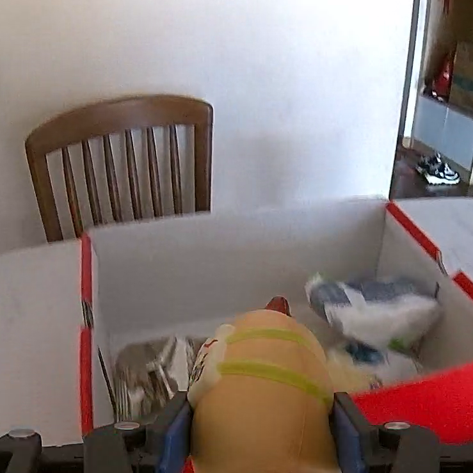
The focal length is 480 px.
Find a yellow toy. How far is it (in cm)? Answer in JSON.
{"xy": [260, 394], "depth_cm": 13.0}
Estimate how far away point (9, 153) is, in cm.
101.9
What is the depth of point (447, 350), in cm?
36.6
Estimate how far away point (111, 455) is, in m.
0.09
